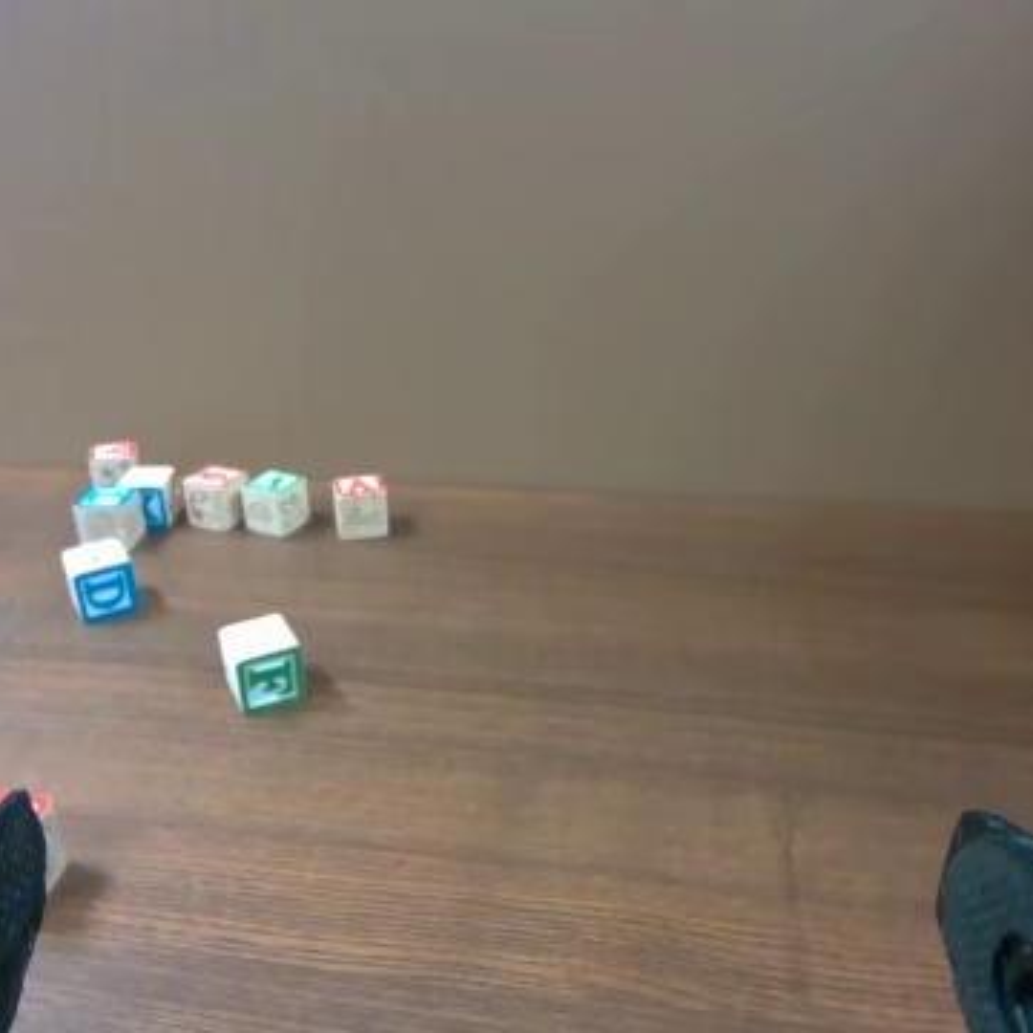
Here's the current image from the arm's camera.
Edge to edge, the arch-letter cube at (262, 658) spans 0.031 metres.
